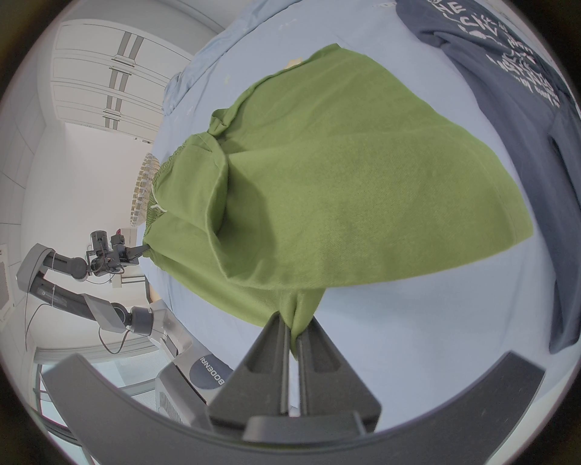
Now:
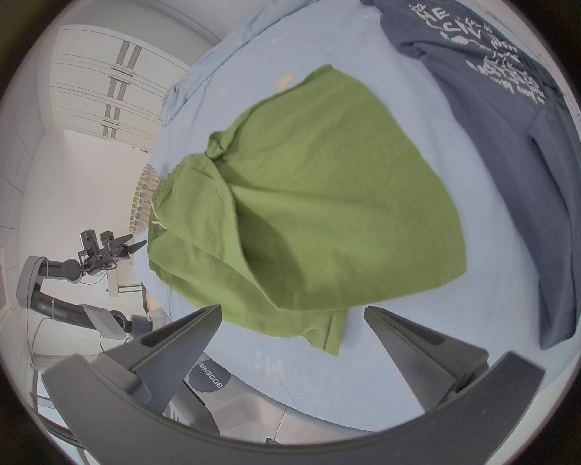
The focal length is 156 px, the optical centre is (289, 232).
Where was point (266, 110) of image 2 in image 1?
[271, 84]
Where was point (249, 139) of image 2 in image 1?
[252, 115]
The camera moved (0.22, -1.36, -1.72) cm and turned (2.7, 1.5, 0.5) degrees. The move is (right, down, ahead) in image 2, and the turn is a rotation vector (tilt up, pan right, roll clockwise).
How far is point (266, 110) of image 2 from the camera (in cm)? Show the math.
Same point in image 1: (271, 84)
Lens distortion: too large to triangulate
Depth ≈ 17.0 cm
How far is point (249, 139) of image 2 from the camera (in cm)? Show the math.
Same point in image 1: (252, 115)
Lens distortion: too large to triangulate
Depth ≈ 18.9 cm
